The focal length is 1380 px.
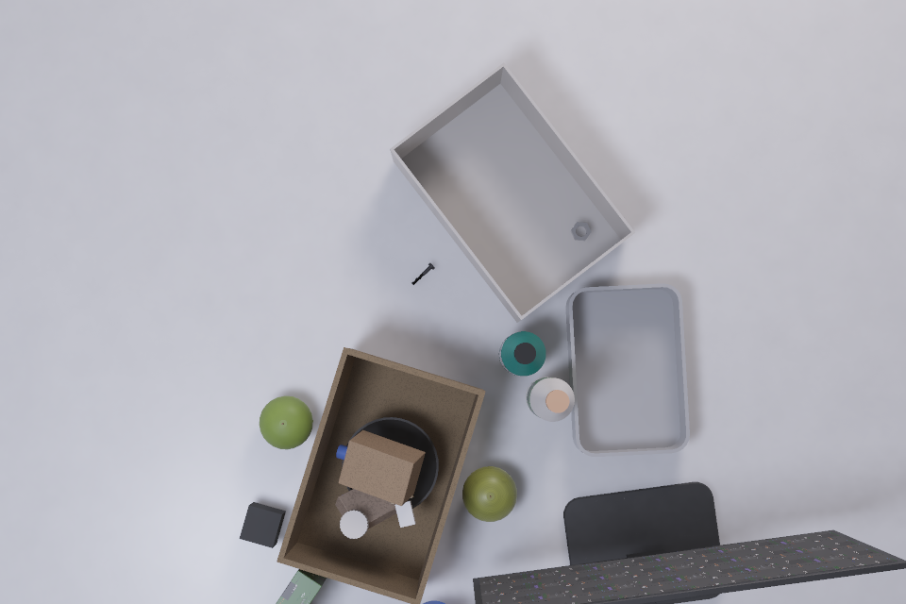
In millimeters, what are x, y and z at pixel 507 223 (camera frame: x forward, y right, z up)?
(2037, 80, 116)

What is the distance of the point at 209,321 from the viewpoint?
2.033 meters

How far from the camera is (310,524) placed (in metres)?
2.016

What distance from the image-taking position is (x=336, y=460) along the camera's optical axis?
6.628ft

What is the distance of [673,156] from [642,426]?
401 millimetres

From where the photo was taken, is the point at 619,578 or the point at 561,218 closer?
the point at 619,578

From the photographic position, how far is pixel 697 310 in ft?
6.675

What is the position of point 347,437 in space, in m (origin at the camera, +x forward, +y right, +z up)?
(2.022, -0.154, -0.198)

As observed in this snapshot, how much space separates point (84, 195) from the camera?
2.041m

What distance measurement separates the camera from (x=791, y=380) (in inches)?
79.92

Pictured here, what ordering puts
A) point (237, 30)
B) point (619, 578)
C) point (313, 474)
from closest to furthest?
1. point (619, 578)
2. point (313, 474)
3. point (237, 30)

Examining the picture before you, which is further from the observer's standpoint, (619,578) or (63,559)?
(63,559)

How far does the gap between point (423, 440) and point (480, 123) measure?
0.474m

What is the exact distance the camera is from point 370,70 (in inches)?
80.73

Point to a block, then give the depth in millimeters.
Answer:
(405, 514), 1921 millimeters

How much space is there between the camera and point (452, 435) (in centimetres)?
202.2

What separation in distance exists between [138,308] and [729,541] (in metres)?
0.930

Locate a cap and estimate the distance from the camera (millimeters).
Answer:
(354, 524), 1899 millimeters

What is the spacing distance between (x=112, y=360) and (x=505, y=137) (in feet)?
2.177
